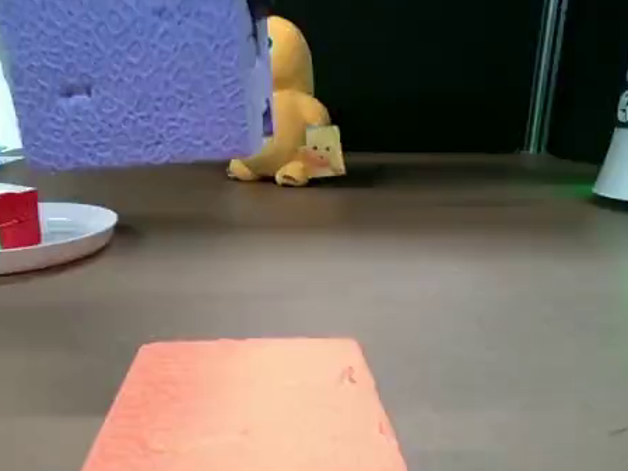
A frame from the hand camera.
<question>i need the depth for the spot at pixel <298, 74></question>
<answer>Around 795 mm</answer>
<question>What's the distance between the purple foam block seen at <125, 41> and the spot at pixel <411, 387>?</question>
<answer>Around 190 mm</answer>
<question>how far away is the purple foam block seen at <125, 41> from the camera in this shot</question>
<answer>Around 195 mm</answer>
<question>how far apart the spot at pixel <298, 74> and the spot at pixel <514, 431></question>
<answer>Around 660 mm</answer>
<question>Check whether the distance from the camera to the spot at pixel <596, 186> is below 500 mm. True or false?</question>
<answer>False</answer>
